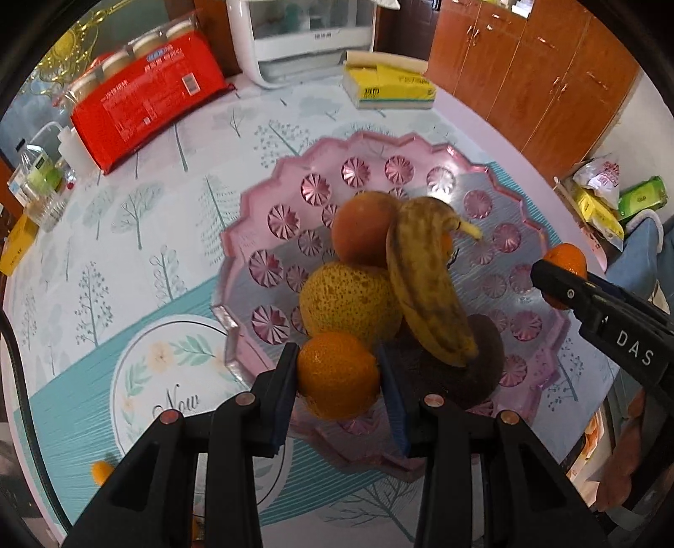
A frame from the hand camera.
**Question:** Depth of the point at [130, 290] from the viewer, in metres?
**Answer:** 0.226

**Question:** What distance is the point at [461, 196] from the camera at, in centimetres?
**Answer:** 22.4

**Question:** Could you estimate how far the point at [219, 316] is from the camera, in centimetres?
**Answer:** 14.7

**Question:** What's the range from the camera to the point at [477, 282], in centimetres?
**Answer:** 21.7

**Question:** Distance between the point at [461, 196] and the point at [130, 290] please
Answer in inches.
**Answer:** 14.5

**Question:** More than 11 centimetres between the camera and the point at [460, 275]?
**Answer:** yes

